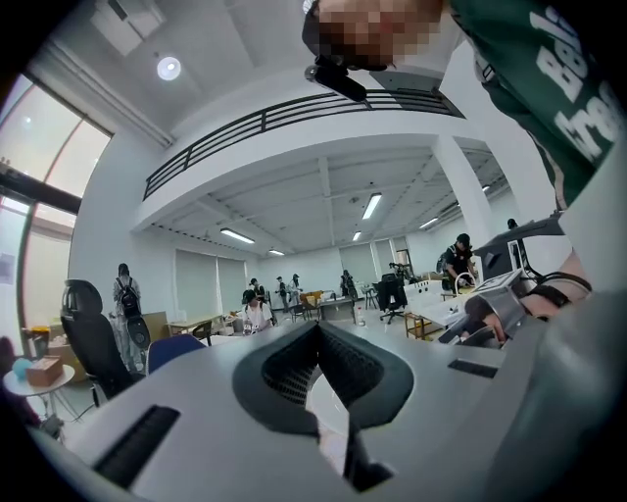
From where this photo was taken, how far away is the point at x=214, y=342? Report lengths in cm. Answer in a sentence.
Looking through the camera, the point at x=214, y=342 is about 129.4 cm away.
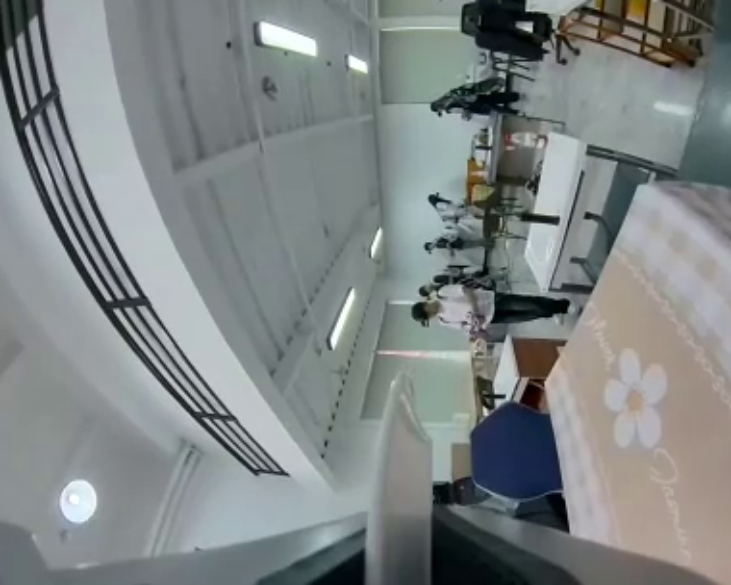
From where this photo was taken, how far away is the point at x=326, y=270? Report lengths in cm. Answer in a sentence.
Looking through the camera, the point at x=326, y=270 is about 411.6 cm away.
